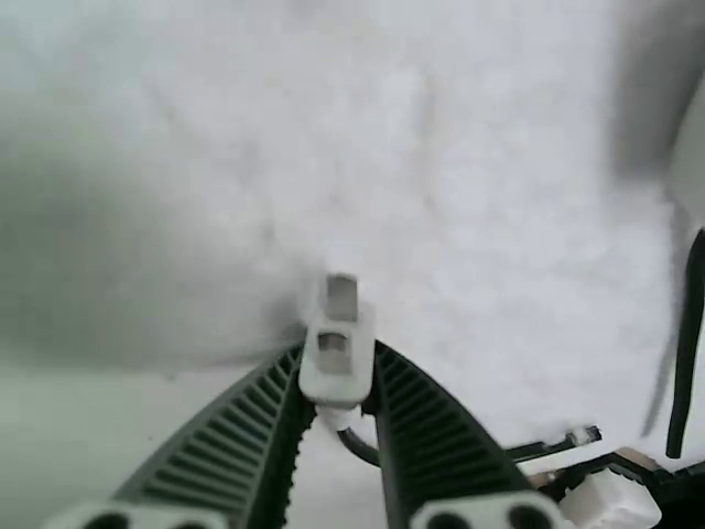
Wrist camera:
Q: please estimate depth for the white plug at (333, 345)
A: 11 cm
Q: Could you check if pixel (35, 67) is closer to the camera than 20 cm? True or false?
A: true
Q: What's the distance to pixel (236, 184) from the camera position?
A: 10 cm
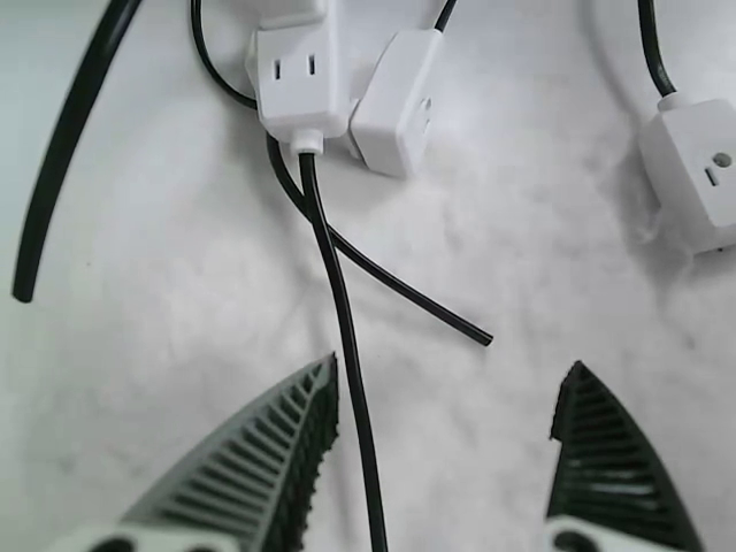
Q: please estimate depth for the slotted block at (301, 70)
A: 16 cm
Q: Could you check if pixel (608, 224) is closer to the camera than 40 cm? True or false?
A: true
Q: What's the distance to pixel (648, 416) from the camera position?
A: 16 cm
